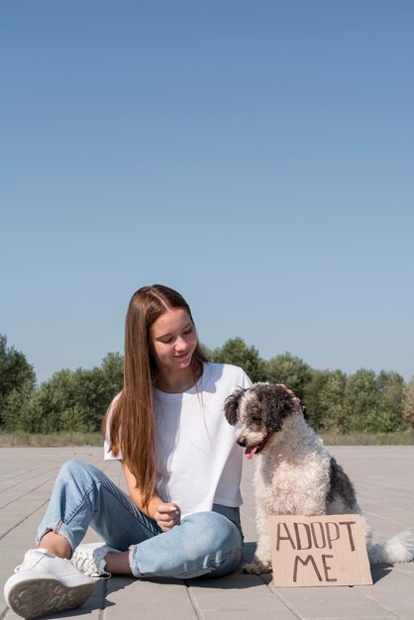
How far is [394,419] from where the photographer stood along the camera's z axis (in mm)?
59469

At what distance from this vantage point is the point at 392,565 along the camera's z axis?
4.86 metres

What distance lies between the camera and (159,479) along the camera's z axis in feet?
14.6

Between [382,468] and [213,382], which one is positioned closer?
[213,382]

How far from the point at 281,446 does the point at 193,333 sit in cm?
77

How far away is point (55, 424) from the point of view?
51.2 m

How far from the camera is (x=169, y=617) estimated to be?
11.6 ft

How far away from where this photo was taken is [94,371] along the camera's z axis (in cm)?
5469

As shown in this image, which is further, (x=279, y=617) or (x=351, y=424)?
(x=351, y=424)

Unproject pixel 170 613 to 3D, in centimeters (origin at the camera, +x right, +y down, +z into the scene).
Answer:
(-16, 132, 362)

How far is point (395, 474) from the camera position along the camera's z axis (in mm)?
12492

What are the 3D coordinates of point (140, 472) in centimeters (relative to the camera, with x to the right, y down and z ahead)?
(-35, 85, 435)

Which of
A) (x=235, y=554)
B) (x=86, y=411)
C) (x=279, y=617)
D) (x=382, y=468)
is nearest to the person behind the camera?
(x=279, y=617)

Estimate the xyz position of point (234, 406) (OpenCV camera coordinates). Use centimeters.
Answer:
(14, 51, 436)

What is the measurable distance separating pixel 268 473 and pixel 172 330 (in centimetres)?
95

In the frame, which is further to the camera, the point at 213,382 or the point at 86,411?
the point at 86,411

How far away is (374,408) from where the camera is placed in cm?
5903

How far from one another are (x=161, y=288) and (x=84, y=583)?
1.57m

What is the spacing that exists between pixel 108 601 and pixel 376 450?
750 inches

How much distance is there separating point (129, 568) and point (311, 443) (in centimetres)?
117

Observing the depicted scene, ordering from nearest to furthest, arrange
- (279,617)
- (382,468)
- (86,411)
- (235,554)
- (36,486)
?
(279,617) → (235,554) → (36,486) → (382,468) → (86,411)

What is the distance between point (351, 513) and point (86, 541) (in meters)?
2.20

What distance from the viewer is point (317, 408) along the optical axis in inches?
2360
